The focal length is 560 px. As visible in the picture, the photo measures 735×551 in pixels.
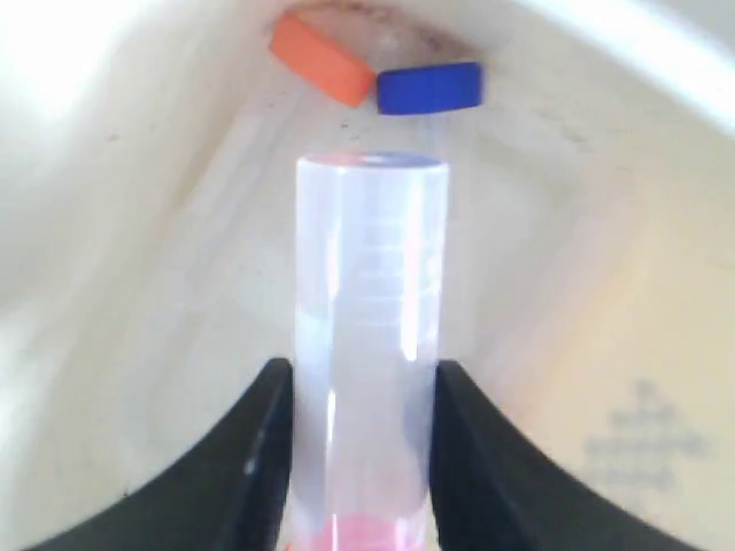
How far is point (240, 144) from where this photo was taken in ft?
0.667

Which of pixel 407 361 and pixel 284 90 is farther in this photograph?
pixel 284 90

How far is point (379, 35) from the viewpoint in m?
0.187

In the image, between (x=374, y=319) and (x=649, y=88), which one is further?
(x=649, y=88)

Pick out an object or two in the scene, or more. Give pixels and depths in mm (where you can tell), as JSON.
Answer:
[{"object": "dark blue cap", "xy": [431, 88], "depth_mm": 172}, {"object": "clear capped tube", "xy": [370, 287]}, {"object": "orange-red cap", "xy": [322, 57], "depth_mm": 167}]

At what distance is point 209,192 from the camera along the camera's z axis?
210 millimetres

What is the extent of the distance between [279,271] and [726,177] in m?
0.171

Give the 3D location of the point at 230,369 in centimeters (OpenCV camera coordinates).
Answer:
(-5.7, 4.9, 23.9)

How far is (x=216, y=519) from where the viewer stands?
0.064 meters

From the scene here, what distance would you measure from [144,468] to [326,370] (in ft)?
0.630

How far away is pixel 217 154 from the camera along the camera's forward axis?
204 mm

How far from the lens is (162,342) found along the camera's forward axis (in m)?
0.234

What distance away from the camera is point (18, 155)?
20.2 centimetres

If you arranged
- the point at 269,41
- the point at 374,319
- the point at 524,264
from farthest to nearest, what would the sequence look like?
1. the point at 524,264
2. the point at 269,41
3. the point at 374,319

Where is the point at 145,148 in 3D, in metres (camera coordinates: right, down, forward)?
(-0.079, -0.037, 0.203)

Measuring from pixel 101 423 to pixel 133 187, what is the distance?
108 millimetres

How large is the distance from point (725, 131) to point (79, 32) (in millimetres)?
225

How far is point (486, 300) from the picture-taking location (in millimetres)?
227
